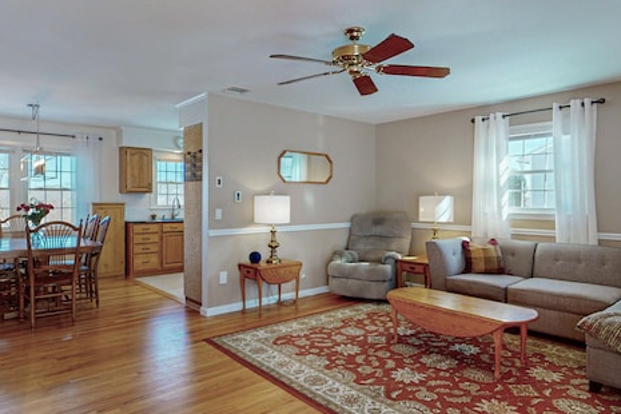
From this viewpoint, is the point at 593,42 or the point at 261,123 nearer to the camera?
the point at 593,42

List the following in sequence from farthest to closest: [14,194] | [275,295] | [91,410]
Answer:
[14,194], [275,295], [91,410]

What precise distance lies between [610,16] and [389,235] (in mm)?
3462

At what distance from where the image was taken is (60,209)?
6507 millimetres

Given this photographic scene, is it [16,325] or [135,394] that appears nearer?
[135,394]

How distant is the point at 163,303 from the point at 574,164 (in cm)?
485

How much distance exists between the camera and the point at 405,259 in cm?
504

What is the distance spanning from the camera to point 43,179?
6.38 m

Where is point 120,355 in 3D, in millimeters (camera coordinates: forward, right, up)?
(3351, -1541, -1216)

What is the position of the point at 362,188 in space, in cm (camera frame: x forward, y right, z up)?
(622, 78, 26)

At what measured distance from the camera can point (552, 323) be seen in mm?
3612

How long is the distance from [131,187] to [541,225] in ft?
19.7

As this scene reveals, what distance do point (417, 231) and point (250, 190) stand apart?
96.1 inches

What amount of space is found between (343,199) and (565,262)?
2.86 m

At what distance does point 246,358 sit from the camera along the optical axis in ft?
10.7

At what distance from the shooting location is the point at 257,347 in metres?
3.51

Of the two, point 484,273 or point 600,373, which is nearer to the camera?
point 600,373

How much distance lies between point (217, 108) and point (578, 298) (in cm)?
393

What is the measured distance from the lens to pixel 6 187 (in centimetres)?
608

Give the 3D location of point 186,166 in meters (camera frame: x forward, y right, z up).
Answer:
(4.99, -1.47, 0.47)

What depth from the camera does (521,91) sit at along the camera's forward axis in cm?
446

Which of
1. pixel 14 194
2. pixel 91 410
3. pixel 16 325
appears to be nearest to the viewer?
pixel 91 410

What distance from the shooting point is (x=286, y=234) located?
17.3 feet
